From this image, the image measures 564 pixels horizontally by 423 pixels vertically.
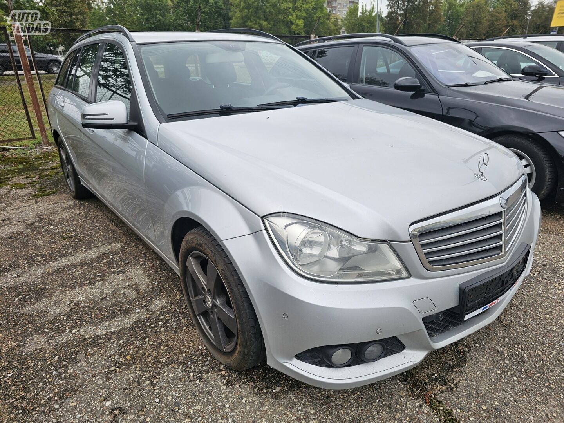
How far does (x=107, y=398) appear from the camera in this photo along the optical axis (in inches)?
77.0

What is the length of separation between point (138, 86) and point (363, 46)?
11.5 ft

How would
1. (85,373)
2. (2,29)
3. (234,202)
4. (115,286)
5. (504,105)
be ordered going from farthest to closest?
(2,29) → (504,105) → (115,286) → (85,373) → (234,202)

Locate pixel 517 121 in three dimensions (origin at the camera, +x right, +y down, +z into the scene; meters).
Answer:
(2.17, -0.83, 3.76)

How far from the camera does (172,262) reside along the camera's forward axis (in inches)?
95.3

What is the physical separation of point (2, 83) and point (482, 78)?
36.2ft

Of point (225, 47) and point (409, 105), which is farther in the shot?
point (409, 105)

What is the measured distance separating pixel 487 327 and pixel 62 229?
364 cm

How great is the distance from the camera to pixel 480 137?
254cm

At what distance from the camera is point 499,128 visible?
3854 mm

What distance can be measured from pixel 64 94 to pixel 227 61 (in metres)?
2.16

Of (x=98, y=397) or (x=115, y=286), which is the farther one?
(x=115, y=286)

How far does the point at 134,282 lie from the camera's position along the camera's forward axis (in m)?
2.95

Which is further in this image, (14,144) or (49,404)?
(14,144)

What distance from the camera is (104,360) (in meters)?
2.20

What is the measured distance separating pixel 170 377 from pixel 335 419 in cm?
85

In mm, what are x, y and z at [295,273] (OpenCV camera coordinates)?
(50, 239, 1567)

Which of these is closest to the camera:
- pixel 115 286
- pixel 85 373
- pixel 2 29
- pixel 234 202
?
pixel 234 202

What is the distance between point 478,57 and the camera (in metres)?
5.07

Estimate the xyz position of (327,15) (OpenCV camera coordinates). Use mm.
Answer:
(8427, -36202, 75312)

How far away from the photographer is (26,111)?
7074mm

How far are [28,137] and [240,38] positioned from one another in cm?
579

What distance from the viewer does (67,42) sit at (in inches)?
539
